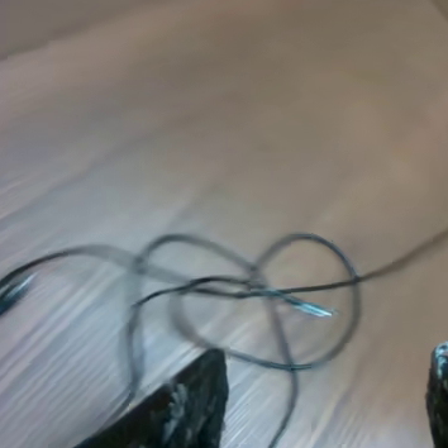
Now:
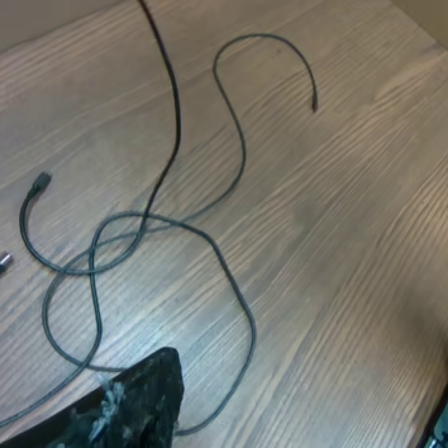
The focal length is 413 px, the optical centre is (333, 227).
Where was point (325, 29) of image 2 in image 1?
[378, 43]
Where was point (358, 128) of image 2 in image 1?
[408, 155]
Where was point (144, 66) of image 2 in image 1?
[187, 72]
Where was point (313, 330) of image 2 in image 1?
[354, 383]
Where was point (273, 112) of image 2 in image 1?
[321, 132]
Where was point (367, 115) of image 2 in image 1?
[418, 141]
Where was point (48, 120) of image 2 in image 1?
[80, 128]
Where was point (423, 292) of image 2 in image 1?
out of view
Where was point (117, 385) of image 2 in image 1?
on the gripper
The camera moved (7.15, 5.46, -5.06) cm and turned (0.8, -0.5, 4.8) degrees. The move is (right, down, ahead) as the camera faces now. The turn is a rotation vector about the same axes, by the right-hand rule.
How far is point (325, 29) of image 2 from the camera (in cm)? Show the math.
In image 1: (378, 43)
Lens distortion: small
Corrected for the turn = (378, 43) rotated by (-0.8, 0.5, -4.8) degrees = (366, 46)
Shift in x = 366 − 325 = 41 px
Pixels from centre = 366 − 333 = 33 px
Depth = (focal length × move right − pixels from centre × move ahead) / shift = (413 × 7.15 − 33 × (-5.06)) / 41 = (2952.95 − (-166.98)) / 41 = 3119.93 / 41 = 76.1 cm
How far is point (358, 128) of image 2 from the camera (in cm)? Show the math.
In image 1: (408, 155)
Lens distortion: small
Corrected for the turn = (408, 155) rotated by (-0.8, 0.5, -4.8) degrees = (405, 155)
Shift in x = 405 − 358 = 47 px
Pixels from centre = 405 − 333 = 72 px
Depth = (focal length × move right − pixels from centre × move ahead) / shift = (413 × 7.15 − 72 × (-5.06)) / 47 = (2952.95 − (-364.32)) / 47 = 3317.27 / 47 = 70.6 cm
